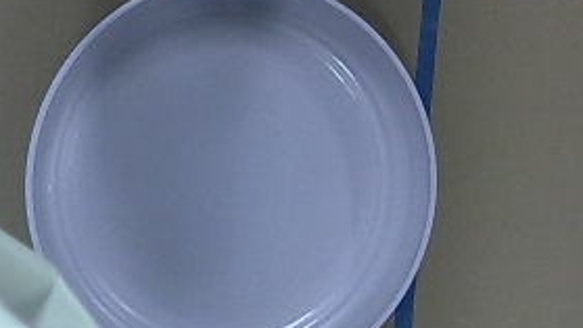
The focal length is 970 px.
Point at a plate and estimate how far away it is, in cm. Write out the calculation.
Position in the image: (230, 176)
Edges: (44, 98), (423, 249)
Span in pixels = sqrt((423 - 44)^2 + (249 - 98)^2) = 408 px
True span ≈ 19.8 cm
Distance = focal length * true span / span in pixels = 970 * 19.8 / 408 = 47.1 cm
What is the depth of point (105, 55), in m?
0.448
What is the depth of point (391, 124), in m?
0.484
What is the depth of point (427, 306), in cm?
50.7
